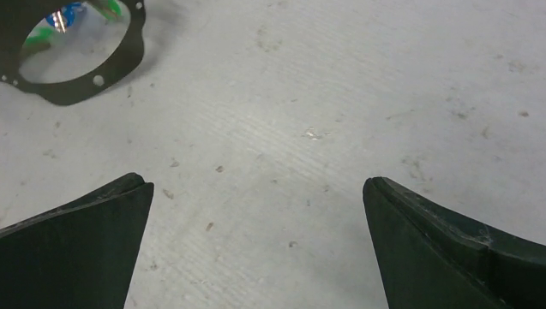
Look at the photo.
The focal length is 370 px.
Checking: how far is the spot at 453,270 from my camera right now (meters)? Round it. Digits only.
0.08
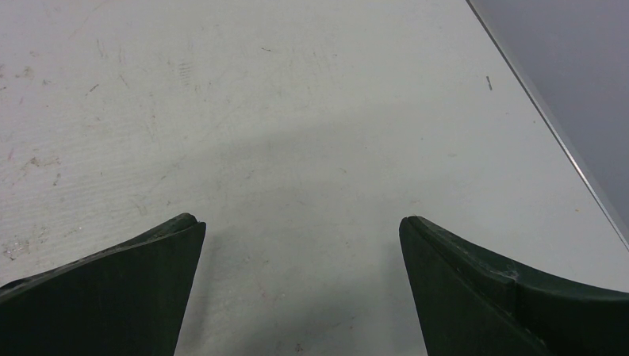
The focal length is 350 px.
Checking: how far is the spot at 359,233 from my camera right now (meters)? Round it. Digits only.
0.19
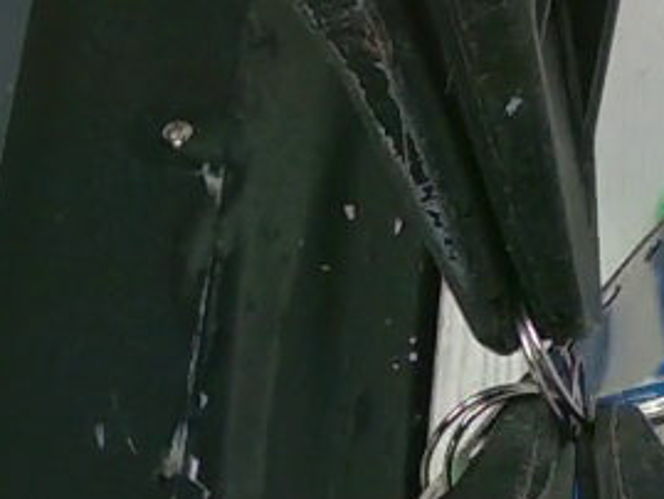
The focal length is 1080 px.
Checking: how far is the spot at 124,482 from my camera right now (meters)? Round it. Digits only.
0.30
